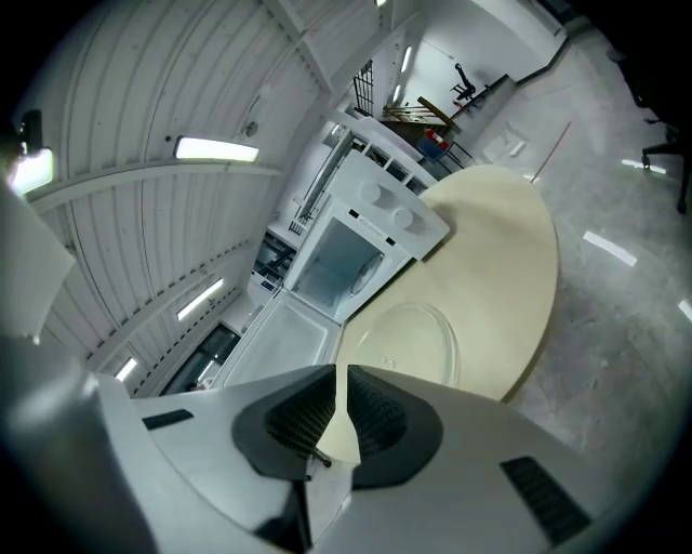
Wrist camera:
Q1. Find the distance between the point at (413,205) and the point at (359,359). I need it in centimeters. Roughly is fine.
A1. Looks like 34 cm.

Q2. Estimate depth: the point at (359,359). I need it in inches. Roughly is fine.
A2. It's about 14 in away.

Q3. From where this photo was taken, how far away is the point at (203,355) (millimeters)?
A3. It's 3267 mm away.

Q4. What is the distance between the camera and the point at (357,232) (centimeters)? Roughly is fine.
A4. 36 cm.

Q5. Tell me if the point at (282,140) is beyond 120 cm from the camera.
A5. yes

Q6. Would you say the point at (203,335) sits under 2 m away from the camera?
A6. no

